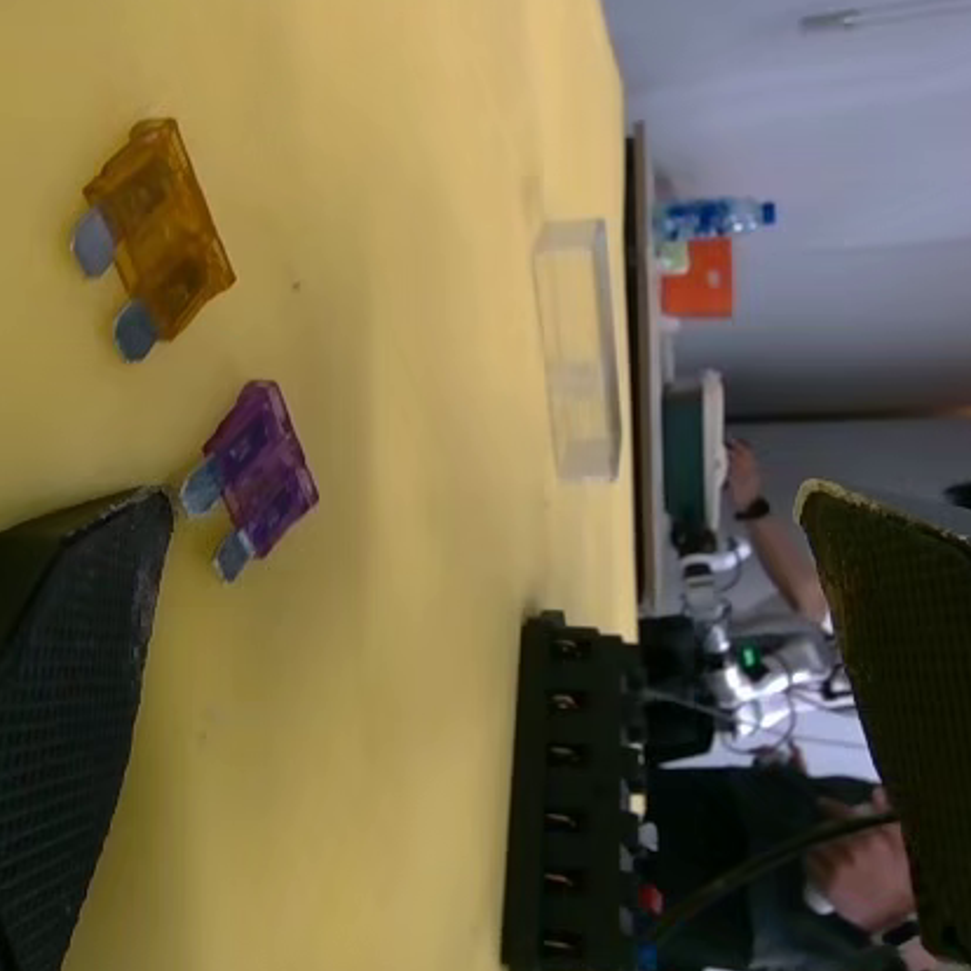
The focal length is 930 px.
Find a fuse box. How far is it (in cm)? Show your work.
Position in the image: (571, 793)
Endpoints: (512, 795), (631, 803)
Apparent span = sqrt((631 - 512)^2 + (803 - 795)^2) = 119 px
Physical span: about 3.2 cm
Distance = focal length * physical span / apparent span = 930 * 3.2 / 119 = 25.0 cm
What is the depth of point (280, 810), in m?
0.122
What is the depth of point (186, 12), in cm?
10.8
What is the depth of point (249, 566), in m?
0.119
